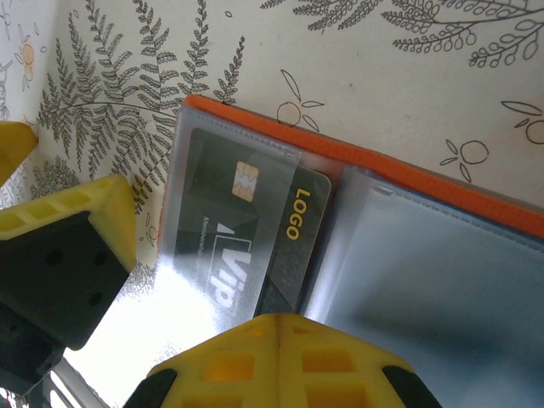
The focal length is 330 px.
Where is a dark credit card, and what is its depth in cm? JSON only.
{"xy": [310, 187], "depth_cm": 9.8}
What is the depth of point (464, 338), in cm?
8.2
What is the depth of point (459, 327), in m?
0.082
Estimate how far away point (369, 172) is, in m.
0.089
